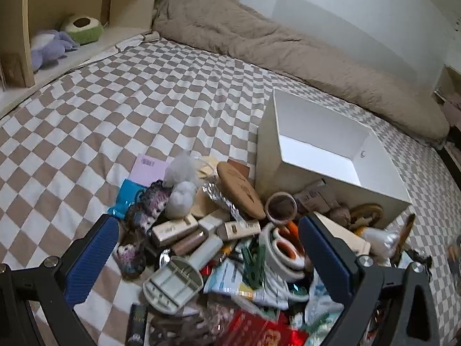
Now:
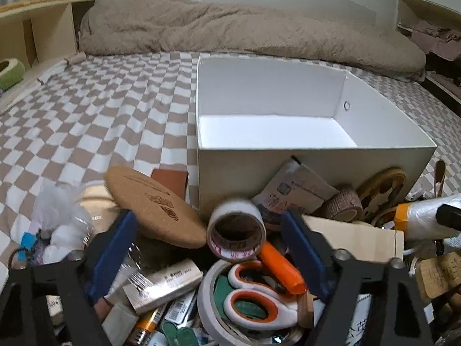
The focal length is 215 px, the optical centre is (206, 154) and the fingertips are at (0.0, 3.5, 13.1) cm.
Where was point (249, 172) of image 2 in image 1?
[299, 180]
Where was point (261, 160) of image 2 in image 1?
[306, 175]
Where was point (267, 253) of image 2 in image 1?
[292, 226]
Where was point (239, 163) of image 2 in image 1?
[297, 174]
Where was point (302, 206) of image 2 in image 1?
[318, 207]
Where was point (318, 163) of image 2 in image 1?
[334, 187]
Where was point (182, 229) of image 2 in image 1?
[256, 208]
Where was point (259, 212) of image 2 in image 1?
[296, 203]
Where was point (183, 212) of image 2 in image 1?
[255, 197]
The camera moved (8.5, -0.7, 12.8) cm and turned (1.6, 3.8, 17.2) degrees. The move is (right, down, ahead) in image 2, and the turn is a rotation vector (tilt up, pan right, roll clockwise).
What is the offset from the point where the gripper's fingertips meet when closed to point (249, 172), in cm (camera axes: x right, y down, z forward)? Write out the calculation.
Match in image 1: (299, 180)
Lens distortion: too large to triangulate
Depth ≈ 15.6 cm
Right of the camera = (x − centre x) × depth ÷ focal length = (249 − 206) × 15.6 ÷ 215 = 3.1 cm
Down from the camera = (y − centre y) × depth ÷ focal length = (172 − 154) × 15.6 ÷ 215 = 1.3 cm
Offset = (right, down, depth) − fingertips = (3.1, 1.3, 15.6) − (0.0, 3.5, 13.1) = (3.1, -2.2, 2.5) cm
Is that point where the fingertips would close? no
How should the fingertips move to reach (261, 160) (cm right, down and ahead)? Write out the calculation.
Match in image 1: (306, 175)
Lens distortion: too large to triangulate
Depth ≈ 14.9 cm
Right of the camera = (x − centre x) × depth ÷ focal length = (261 − 206) × 14.9 ÷ 215 = 3.8 cm
Down from the camera = (y − centre y) × depth ÷ focal length = (160 − 154) × 14.9 ÷ 215 = 0.4 cm
Offset = (right, down, depth) − fingertips = (3.8, 0.4, 14.9) − (0.0, 3.5, 13.1) = (3.8, -3.1, 1.8) cm
Is that point where the fingertips would close? no
